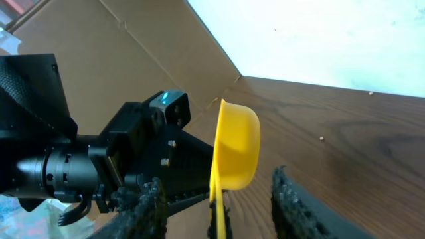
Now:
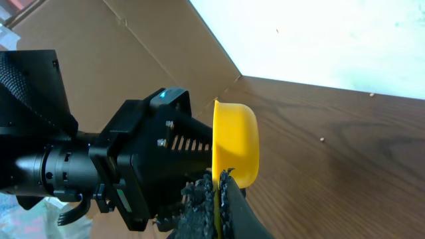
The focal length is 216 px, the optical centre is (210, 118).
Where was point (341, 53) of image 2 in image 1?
[339, 52]
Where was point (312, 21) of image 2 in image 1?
[310, 21]
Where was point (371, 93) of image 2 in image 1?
[370, 92]
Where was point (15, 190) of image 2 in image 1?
[17, 193]
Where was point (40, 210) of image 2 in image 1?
[43, 213]
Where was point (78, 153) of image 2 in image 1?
[78, 155]
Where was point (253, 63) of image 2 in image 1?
[252, 63]
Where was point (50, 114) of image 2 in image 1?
[51, 117]
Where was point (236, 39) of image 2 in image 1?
[235, 39]
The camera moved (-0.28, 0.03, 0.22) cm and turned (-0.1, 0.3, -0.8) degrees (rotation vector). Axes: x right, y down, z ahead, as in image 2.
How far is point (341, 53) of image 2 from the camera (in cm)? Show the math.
Same point in image 1: (339, 52)
Lens distortion: small
With the camera's turn undone = (339, 52) rotated by (0.1, -0.3, 0.8) degrees = (338, 54)
Shift in x = 338 - 341 = -3 px, too small to triangulate
Estimated depth ≈ 40.6 cm
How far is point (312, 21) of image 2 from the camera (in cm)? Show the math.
Same point in image 1: (310, 21)
Lens distortion: small
With the camera's turn undone = (310, 21) rotated by (0.1, -0.3, 0.8) degrees = (310, 22)
Shift in x = 310 - 312 = -2 px, too small to triangulate
Estimated depth ≈ 40.5 cm
